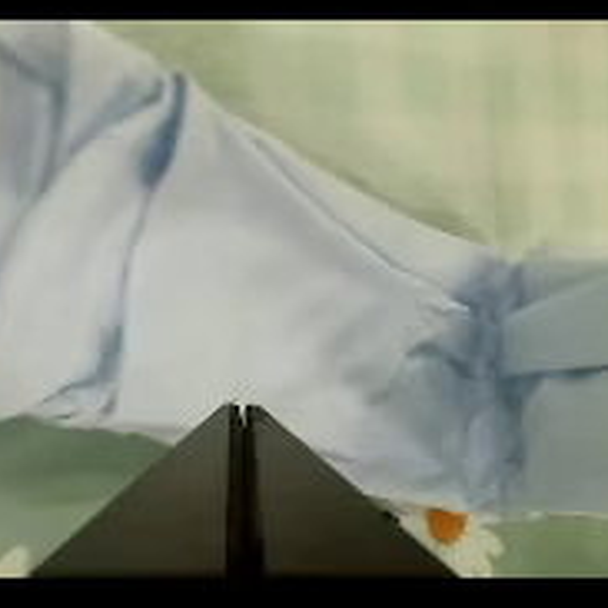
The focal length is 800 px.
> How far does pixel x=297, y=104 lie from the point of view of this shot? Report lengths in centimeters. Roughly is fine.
44
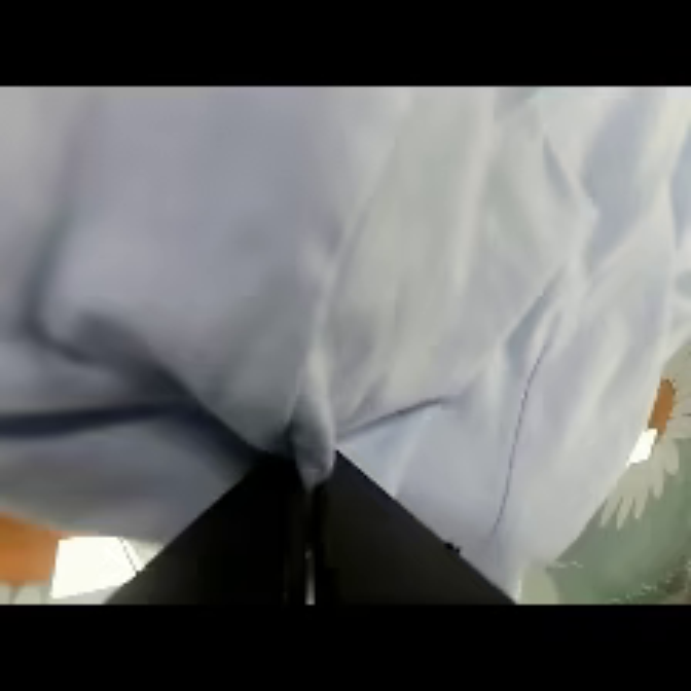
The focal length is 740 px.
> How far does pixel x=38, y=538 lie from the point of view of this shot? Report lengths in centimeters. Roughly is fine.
16
